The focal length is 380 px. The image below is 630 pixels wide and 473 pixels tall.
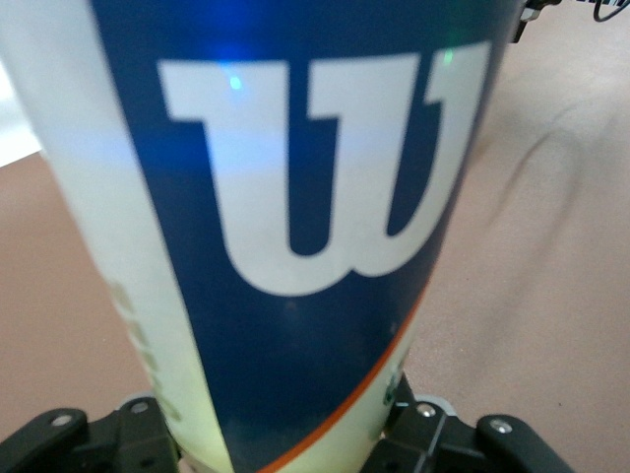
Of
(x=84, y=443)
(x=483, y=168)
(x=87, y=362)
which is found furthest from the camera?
(x=483, y=168)

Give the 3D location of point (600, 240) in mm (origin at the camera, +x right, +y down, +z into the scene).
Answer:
(219, 0, 292)

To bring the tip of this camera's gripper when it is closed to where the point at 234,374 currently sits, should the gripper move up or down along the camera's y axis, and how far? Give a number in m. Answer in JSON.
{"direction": "up", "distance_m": 0.039}

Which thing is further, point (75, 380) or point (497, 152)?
point (497, 152)

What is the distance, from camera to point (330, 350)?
0.224ft

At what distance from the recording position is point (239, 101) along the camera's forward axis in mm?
46

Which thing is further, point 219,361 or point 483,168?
point 483,168

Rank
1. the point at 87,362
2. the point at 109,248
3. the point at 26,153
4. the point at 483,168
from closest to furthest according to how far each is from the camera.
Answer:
1. the point at 109,248
2. the point at 87,362
3. the point at 483,168
4. the point at 26,153

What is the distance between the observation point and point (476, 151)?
0.391 meters

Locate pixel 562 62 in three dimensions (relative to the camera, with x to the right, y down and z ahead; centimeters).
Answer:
(37.8, -27.5, 58.4)

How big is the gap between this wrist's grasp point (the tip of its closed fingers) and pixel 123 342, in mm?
125

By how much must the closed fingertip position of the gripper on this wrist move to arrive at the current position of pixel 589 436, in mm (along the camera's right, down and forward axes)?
(146, 35, 25)

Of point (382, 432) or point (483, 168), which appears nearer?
point (382, 432)

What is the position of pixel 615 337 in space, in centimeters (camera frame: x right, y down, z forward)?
(18.1, 5.9, 23.0)

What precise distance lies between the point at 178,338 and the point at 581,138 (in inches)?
18.95

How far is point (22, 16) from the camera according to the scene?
4.3 cm

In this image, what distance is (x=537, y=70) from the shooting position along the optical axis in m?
0.560

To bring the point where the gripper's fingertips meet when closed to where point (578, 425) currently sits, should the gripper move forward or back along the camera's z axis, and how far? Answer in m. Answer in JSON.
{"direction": "forward", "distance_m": 0.029}

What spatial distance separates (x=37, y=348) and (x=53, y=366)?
0.063 feet

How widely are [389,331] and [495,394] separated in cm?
16.8

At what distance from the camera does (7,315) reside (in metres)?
0.243

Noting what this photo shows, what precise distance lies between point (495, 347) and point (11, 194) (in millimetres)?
409

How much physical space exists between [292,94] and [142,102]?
0.72 inches

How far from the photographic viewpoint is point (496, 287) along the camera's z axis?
10.26 inches

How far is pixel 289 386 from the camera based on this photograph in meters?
0.070

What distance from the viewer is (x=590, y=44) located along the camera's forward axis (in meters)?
0.644

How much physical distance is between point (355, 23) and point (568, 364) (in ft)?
0.797
